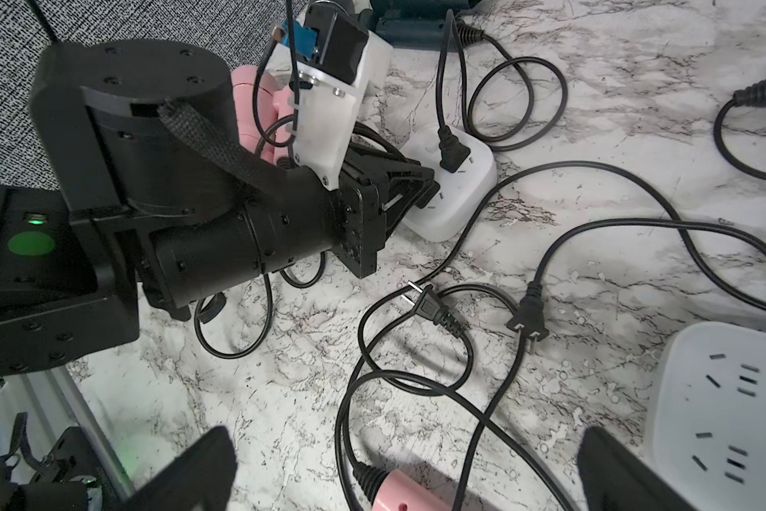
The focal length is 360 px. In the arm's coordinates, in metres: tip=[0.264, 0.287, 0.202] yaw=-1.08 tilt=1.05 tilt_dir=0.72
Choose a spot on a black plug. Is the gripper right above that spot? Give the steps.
Black plug: at (455, 150)
Spot straight below the gripper: (511, 470)
Gap right in the image ≈ -0.010 m
Gap up in the image ≈ 0.231 m
Image right, in the arm's axes = (cos(yaw), sin(yaw)) = (cos(-1.08), sin(-1.08)) = (0.471, -0.882)
Image up, in the arm's axes = (-sin(yaw), cos(yaw)) = (0.882, 0.471)
Move = gap right × image right + gap up × image up = -0.010 × (0.471, -0.882) + 0.231 × (0.882, 0.471) = (0.199, 0.118) m
New position = tip + move = (0.264, 0.287) + (0.199, 0.118) = (0.463, 0.405) m
Length of the move = √(0.199² + 0.118²) = 0.231 m
Lined up (within 0.02 m)? 0.231 ≥ 0.02, so no
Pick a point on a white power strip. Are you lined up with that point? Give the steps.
White power strip: at (760, 443)
Spot straight below the gripper: (511, 470)
Gap right in the image ≈ 0.133 m
Gap up in the image ≈ 0.012 m
Image right, in the arm's axes = (cos(yaw), sin(yaw)) = (cos(-1.08), sin(-1.08)) = (0.471, -0.882)
Image up, in the arm's axes = (-sin(yaw), cos(yaw)) = (0.882, 0.471)
Move = gap right × image right + gap up × image up = 0.133 × (0.471, -0.882) + 0.012 × (0.882, 0.471) = (0.073, -0.112) m
New position = tip + move = (0.264, 0.287) + (0.073, -0.112) = (0.337, 0.175) m
Length of the move = √(0.073² + (-0.112)²) = 0.134 m
Lined up (within 0.02 m)? 0.134 ≥ 0.02, so no
